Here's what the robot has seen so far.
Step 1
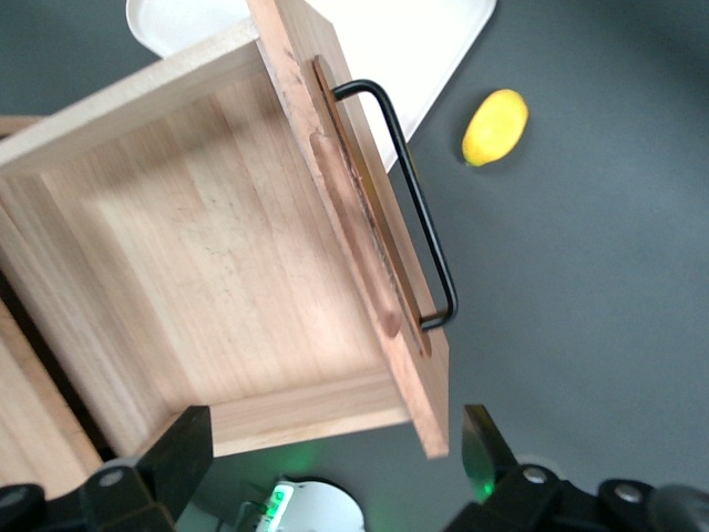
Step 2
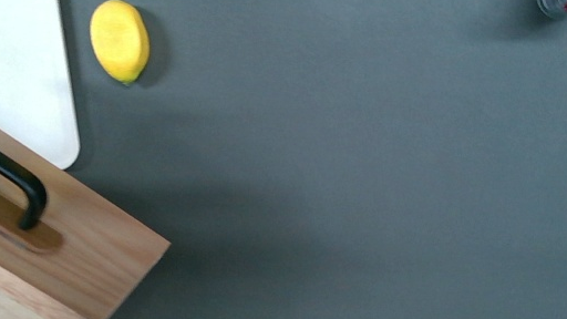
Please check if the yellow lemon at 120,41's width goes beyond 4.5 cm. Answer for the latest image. Yes.
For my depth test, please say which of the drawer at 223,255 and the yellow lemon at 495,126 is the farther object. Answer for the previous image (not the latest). Farther: the yellow lemon
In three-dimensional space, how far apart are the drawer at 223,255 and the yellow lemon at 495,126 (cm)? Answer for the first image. They're about 30.2 cm apart.
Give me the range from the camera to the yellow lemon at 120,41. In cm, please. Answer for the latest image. 44.7 cm.
